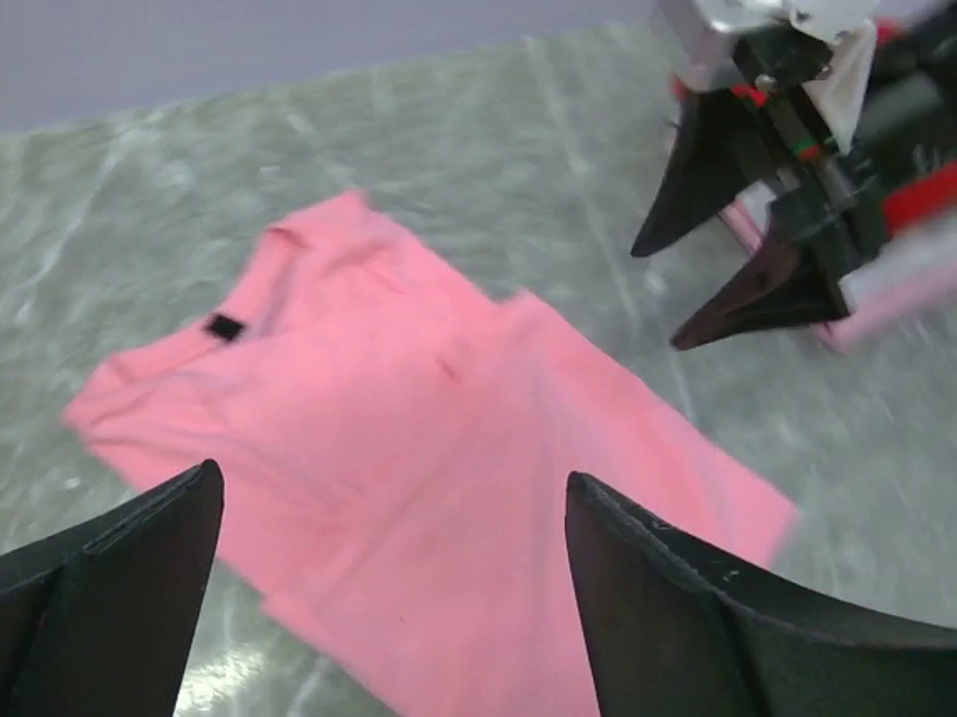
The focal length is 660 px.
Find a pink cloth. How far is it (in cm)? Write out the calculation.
Position in the image: (396, 422)
Opposite edges: (310, 644), (563, 321)
Span in pixels = sqrt((563 - 310)**2 + (644 - 321)**2) = 410 px
True span ~ 25.9 cm
Distance from the camera = focal length * true span / span in pixels = 660 * 25.9 / 410 = 41.7 cm
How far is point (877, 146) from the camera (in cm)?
24.6
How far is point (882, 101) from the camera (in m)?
0.243
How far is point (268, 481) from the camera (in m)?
0.378
